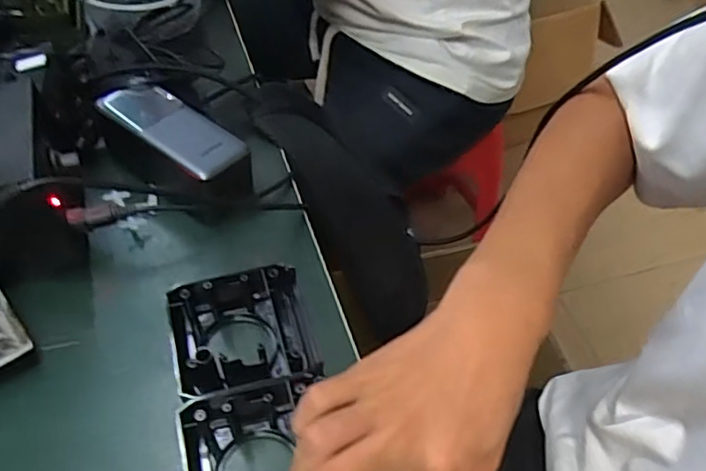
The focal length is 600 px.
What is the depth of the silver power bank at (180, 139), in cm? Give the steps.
Edges: (116, 89), (228, 168)
Physical span ≈ 10.7 cm
Apparent span = √((228 - 116)² + (168 - 89)²) = 137 px
Distance from the camera = focal length · physical span / apparent span = 600 · 10.7 / 137 = 46.9 cm
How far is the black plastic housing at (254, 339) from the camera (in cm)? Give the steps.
Edges: (172, 342), (305, 318)
Physical span ≈ 9.0 cm
Apparent span = √((305 - 172)² + (342 - 318)²) = 135 px
Distance from the camera = focal length · physical span / apparent span = 600 · 9.0 / 135 = 40.0 cm
